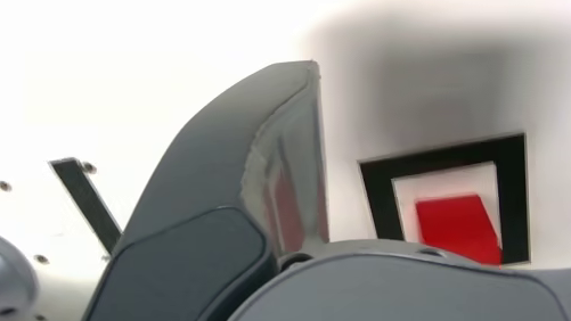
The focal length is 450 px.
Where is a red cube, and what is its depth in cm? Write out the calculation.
Position in the image: (458, 225)
Endpoints: (419, 235), (494, 228)
Apparent size = √((494 − 419)² + (235 − 228)²) = 75 px
True size ≈ 4.1 cm
Depth = focal length × true size ÷ apparent size = 450 × 4.1 ÷ 75 = 24.6 cm
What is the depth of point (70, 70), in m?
0.249
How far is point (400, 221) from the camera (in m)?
0.288
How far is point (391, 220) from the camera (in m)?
0.288
